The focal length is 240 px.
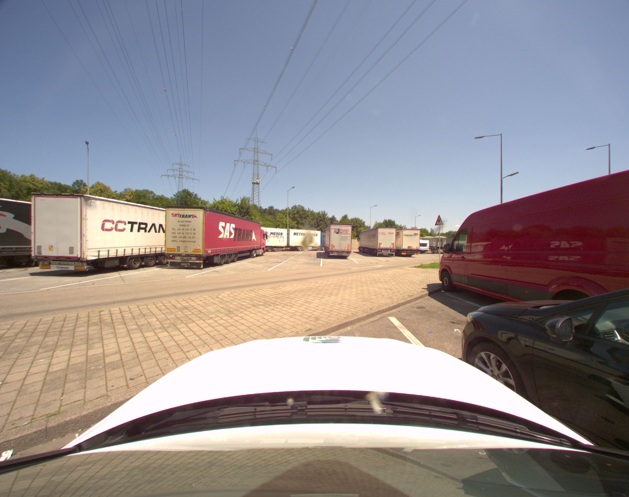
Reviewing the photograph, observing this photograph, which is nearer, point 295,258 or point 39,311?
point 39,311

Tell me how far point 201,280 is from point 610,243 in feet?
40.9

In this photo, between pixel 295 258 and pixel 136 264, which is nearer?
pixel 136 264

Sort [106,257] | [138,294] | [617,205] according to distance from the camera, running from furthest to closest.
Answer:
[106,257], [138,294], [617,205]

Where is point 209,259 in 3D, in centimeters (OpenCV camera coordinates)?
(-840, 89, 1800)

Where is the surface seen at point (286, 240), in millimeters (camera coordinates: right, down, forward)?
(-5970, -1176, 43371)

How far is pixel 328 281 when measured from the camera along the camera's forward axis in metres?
9.38

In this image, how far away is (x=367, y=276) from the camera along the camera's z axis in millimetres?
11156

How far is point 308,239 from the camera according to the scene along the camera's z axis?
151ft

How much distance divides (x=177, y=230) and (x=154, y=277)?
411 centimetres

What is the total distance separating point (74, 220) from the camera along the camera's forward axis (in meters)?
11.4

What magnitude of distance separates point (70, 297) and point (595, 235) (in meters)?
12.4

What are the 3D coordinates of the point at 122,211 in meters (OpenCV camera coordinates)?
(-11.30, -2.05, 13.57)

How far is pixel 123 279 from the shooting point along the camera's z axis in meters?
11.4

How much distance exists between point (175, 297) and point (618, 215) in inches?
367

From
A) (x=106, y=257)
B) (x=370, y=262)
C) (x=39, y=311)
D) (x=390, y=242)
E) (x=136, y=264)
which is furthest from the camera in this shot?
(x=390, y=242)

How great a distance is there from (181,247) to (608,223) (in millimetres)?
17369

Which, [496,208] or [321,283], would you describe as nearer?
[496,208]

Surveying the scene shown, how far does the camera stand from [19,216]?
13.3 m

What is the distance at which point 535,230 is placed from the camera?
445 centimetres

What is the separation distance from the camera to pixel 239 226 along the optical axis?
70.0 ft

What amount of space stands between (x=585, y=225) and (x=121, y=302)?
10051mm

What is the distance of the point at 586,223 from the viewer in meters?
3.55
